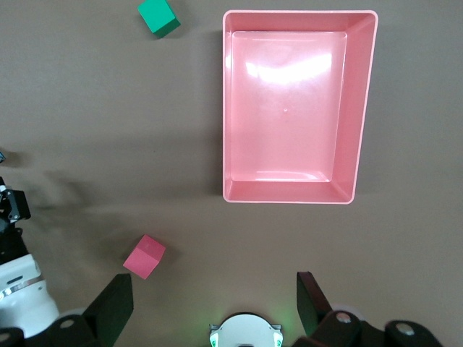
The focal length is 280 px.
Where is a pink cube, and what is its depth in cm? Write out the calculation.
Pixel: (145, 256)
Endpoints: (134, 272), (155, 241)
Span in the image = √((155 − 134)² + (272 − 241)²) = 37 px
Real span ≈ 7.9 cm
Depth = focal length × real span ÷ span in the image = 280 × 7.9 ÷ 37 = 59.8 cm
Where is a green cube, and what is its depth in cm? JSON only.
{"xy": [156, 12], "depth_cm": 47.5}
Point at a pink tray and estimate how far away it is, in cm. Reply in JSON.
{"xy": [298, 65], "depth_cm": 53.9}
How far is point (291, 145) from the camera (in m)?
0.587
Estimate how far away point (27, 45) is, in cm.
54.2
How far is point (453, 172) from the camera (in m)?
0.591
